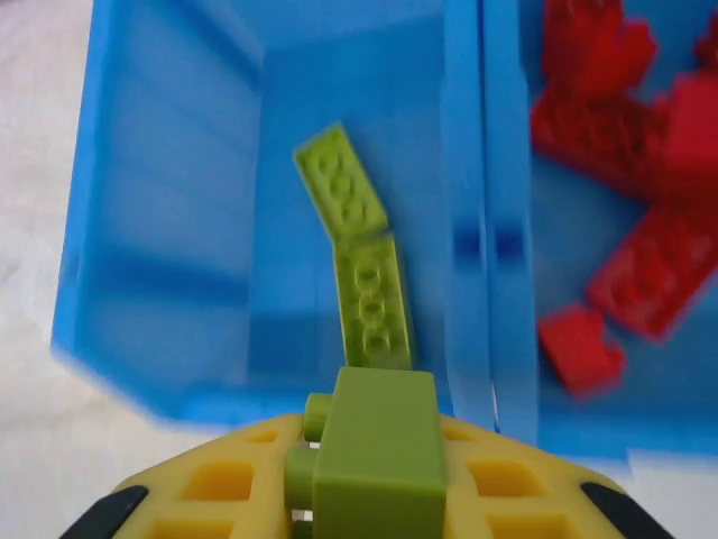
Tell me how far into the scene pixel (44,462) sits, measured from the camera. Pixel (44,462) sits about 0.295 meters away.
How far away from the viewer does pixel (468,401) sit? About 0.114 meters from the camera.
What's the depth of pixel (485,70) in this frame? The camera is 0.121 meters from pixel (485,70).
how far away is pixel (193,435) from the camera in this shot The depth is 0.261 meters.
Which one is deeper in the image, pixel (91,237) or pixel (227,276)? Pixel (227,276) lies farther out.
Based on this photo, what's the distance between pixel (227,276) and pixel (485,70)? Just about 0.170 meters.
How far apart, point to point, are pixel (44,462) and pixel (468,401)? Roughly 0.314 meters.
